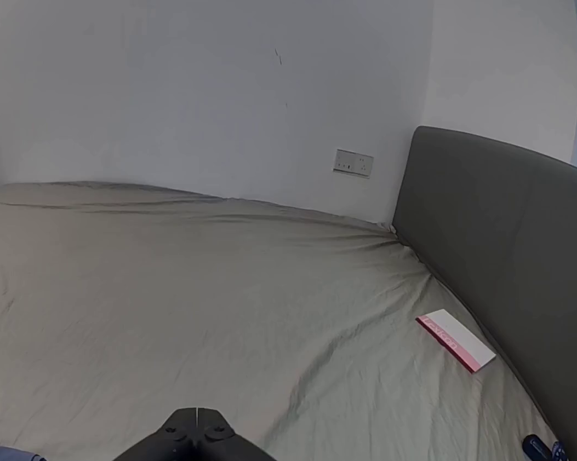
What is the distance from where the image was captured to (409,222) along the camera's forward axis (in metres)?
1.313

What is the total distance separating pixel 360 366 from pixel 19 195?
1.443 m

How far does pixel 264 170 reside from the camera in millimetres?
1361

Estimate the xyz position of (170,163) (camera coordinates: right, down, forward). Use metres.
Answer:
(-0.503, -0.307, 1.291)

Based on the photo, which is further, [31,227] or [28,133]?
[28,133]

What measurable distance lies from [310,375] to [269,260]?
421 mm

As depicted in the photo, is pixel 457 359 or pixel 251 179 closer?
pixel 457 359

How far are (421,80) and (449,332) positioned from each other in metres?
1.118

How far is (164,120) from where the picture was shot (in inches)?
48.00

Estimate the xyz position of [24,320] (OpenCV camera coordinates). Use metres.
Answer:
(-0.485, 0.156, 0.413)

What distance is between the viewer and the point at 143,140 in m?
1.234

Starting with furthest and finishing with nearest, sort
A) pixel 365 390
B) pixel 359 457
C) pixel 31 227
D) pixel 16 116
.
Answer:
pixel 16 116, pixel 31 227, pixel 365 390, pixel 359 457

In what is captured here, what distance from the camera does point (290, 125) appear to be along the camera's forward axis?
1.310 meters

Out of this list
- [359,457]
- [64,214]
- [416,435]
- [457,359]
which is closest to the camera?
[359,457]

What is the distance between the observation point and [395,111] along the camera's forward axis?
1.342 m

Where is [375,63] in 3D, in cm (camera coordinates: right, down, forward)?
(42.1, -73.3, 125.9)

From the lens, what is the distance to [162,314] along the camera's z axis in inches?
21.64

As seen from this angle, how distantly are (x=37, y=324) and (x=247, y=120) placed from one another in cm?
111.2

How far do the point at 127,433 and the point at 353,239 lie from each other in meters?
1.039

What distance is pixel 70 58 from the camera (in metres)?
1.035

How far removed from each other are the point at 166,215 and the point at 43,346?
0.707m

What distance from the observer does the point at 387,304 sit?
0.795m

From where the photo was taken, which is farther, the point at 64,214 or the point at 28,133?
the point at 28,133
